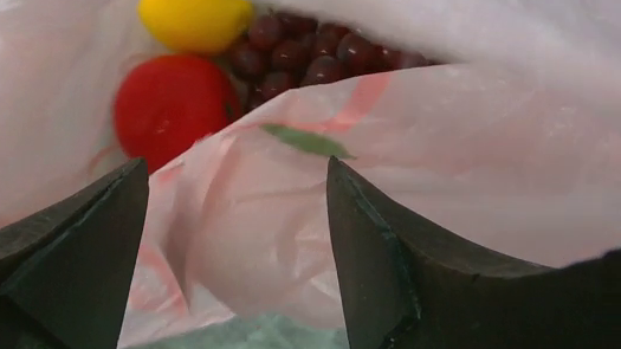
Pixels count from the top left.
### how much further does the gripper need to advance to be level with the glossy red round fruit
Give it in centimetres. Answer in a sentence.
The forward offset of the glossy red round fruit from the gripper's fingertips along the approach axis is 8.2 cm.

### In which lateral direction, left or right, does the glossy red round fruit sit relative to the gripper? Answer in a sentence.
Relative to the end effector, the glossy red round fruit falls on the left.

